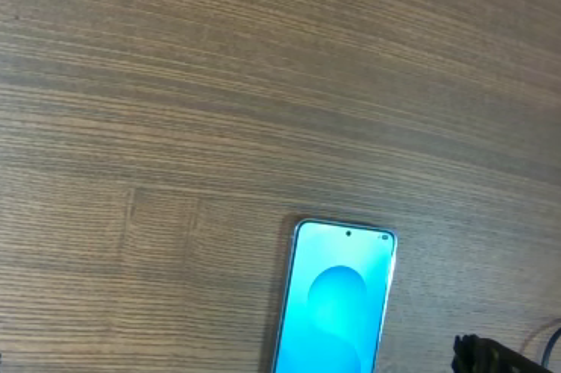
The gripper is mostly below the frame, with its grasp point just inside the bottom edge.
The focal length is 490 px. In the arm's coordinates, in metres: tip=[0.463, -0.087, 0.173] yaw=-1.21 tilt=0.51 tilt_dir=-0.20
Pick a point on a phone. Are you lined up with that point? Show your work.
Phone: pixel (343, 255)
Where the gripper would land: (136, 235)
Gap right in the picture ~ 0.125 m
Gap up in the picture ~ -0.014 m
Picture right, in the arm's axes = (cos(yaw), sin(yaw)) = (cos(-1.21), sin(-1.21)) = (0.353, -0.936)
Picture up, in the arm's axes = (-sin(yaw), cos(yaw)) = (0.936, 0.353)
Move = gap right * picture right + gap up * picture up = 0.125 * (0.353, -0.936) + (-0.014) * (0.936, 0.353) = (0.031, -0.122) m
Target = tip + move = (0.463, -0.087) + (0.031, -0.122) = (0.494, -0.209) m
Length of the move = sqrt(0.031**2 + (-0.122)**2) = 0.126 m
Lined up (within 0.02 m)? 0.126 >= 0.02, so no
